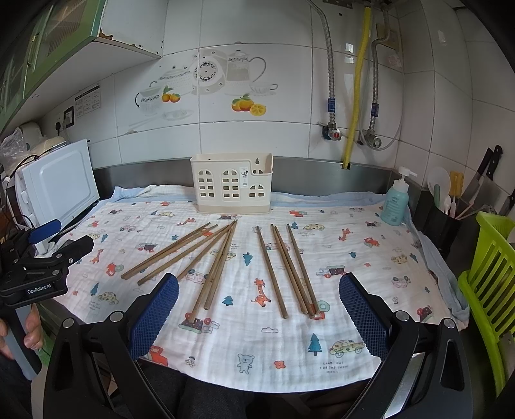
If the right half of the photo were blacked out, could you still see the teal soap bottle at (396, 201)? no
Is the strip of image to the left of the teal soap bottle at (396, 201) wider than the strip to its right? yes
